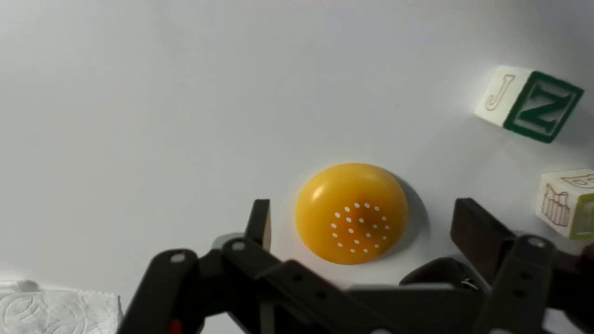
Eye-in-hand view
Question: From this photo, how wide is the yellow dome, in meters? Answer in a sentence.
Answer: The yellow dome has a width of 0.069 m.

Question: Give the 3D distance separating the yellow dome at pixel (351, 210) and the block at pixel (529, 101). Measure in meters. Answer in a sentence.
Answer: Going straight from the yellow dome at pixel (351, 210) to the block at pixel (529, 101) covers 0.105 m.

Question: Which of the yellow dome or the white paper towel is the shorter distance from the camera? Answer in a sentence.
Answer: Of the yellow dome and the white paper towel, the lower depth value goes to the yellow dome.

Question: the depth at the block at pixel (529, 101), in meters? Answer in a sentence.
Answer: Relative to the camera, the block at pixel (529, 101) sits at a depth of 0.164 m.

